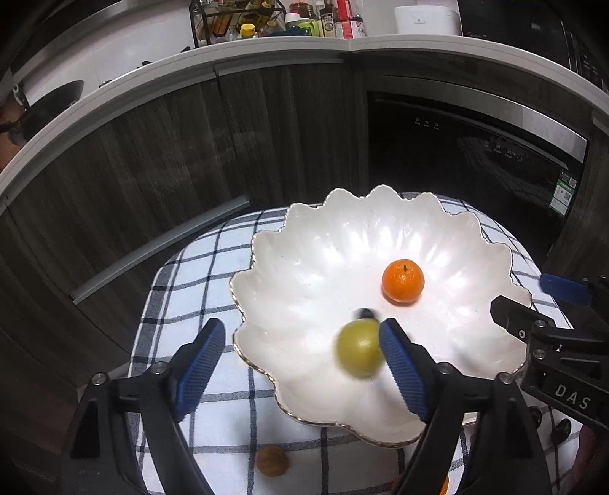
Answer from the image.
Operator: In this photo, does the spot at x=168, y=114 lie less than 800 mm from the point the shot was taken from?
Robot: Yep.
Operator: In terms of distance from the camera, does the spot at x=318, y=395 exceed the spot at x=136, y=227?
Robot: Nope.
Operator: Give the depth of the spot at x=428, y=95 relative to the camera.
Robot: 382 mm.
Operator: Answer this for the image: the spot at x=347, y=438 closer to the camera than the spot at x=164, y=332?
Robot: Yep.
Operator: Looking at this photo, what's the depth of the spot at x=148, y=112?
Robot: 329 mm.
Operator: What's the 3D distance the spot at x=347, y=438 to the spot at x=318, y=395?
Robot: 53 mm.
